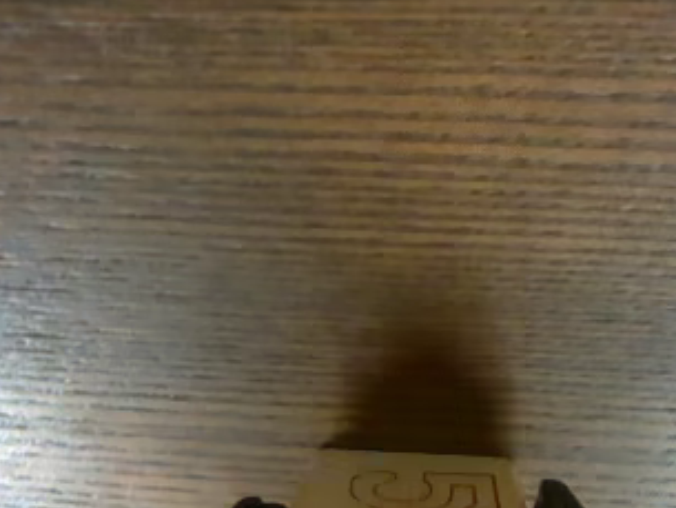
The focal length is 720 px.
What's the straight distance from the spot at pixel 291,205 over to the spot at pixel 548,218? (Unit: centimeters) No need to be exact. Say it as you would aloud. three centimetres
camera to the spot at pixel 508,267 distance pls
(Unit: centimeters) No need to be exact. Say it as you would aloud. ten centimetres
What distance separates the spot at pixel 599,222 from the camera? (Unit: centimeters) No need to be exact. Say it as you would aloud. nine centimetres
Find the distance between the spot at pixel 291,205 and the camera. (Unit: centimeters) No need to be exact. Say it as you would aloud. ten centimetres
